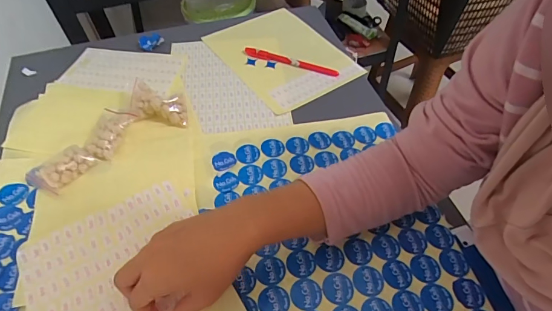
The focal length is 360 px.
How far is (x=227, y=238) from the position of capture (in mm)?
273

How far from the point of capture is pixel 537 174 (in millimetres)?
251

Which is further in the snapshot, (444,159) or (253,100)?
(253,100)

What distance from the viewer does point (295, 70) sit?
1.773 ft

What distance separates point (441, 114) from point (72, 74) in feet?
1.610

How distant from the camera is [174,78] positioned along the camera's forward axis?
1.713ft

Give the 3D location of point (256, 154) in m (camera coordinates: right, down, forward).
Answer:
(-0.023, -0.001, 0.440)

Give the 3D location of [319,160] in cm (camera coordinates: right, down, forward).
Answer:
(5.2, 0.6, 43.9)

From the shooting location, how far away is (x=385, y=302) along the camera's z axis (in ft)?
1.101

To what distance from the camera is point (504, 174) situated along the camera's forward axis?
266 mm

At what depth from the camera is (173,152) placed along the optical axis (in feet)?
1.418

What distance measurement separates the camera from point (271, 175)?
1.391 feet

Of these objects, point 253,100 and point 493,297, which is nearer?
point 493,297

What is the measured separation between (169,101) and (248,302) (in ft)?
0.839

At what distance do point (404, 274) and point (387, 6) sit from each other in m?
1.320

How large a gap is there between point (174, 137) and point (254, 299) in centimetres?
22.0

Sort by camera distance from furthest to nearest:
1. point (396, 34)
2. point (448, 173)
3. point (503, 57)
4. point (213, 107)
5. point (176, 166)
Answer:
point (396, 34), point (213, 107), point (176, 166), point (448, 173), point (503, 57)

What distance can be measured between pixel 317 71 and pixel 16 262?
0.432m

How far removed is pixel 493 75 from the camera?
0.859 ft

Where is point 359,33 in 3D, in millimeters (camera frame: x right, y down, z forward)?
(285, -417, 1248)

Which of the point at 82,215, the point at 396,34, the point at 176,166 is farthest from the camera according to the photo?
the point at 396,34

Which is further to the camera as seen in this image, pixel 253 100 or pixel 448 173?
pixel 253 100

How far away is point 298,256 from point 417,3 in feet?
3.499
